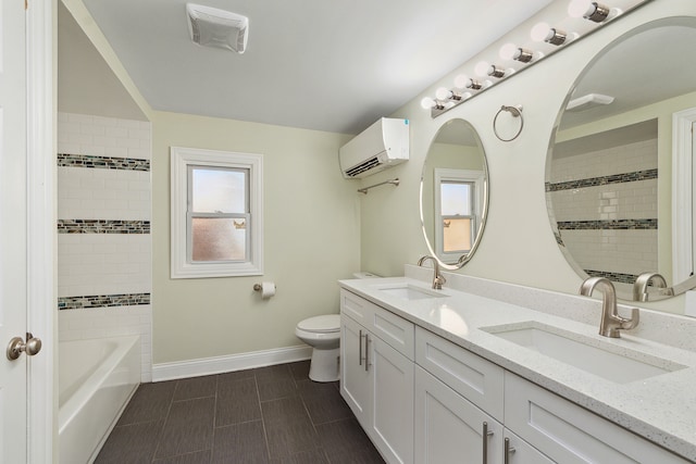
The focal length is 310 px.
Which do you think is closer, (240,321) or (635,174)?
(635,174)

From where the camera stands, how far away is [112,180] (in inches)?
97.1

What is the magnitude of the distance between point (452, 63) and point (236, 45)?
126 cm

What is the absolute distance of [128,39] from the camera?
1640 mm

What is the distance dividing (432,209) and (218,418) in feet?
6.64

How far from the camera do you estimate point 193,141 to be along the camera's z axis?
8.84 feet

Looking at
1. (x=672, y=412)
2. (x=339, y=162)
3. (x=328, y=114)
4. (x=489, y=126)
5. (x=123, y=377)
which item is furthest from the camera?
(x=339, y=162)

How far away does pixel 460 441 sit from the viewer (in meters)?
1.05

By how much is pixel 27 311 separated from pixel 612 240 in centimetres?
208

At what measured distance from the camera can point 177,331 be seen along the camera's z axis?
2.64m

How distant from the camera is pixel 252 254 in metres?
2.90

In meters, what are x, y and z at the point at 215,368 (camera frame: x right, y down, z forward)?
(-1.17, 1.21, 2.72)

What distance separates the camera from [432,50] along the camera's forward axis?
5.73 ft

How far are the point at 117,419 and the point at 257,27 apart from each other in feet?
8.41

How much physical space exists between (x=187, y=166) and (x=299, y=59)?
1509 mm

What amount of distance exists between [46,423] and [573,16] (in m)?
2.46

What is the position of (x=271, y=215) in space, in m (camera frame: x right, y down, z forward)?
(-0.73, -0.16, 2.94)

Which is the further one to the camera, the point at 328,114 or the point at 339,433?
the point at 328,114

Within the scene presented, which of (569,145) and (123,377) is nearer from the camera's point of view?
(569,145)

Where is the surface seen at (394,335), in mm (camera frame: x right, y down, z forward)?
(227, 508, 1516)

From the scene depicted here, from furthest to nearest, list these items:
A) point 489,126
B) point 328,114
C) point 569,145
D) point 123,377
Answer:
point 328,114 > point 123,377 > point 489,126 > point 569,145

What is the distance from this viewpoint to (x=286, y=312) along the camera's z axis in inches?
117

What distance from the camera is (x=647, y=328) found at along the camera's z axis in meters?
1.04
